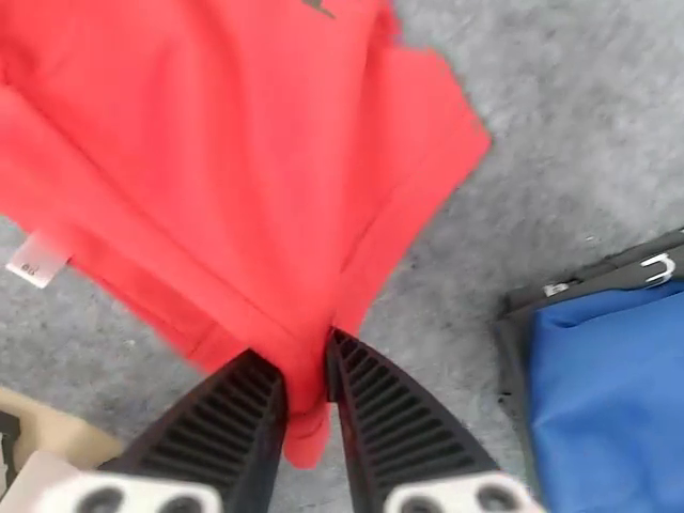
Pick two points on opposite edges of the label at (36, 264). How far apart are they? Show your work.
Actual span ~ 1.7 cm
Edges: (27, 280), (49, 243)
Span in pixels = sqrt((49 - 27)**2 + (280 - 243)**2) = 43 px
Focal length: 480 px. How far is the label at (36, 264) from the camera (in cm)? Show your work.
Depth = focal length * actual span / span in pixels = 480 * 1.7 / 43 = 19.0 cm
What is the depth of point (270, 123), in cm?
16.7
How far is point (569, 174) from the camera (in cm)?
22.0
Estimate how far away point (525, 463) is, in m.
0.250
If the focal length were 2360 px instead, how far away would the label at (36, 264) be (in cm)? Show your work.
Depth = focal length * actual span / span in pixels = 2360 * 1.7 / 43 = 93.3 cm
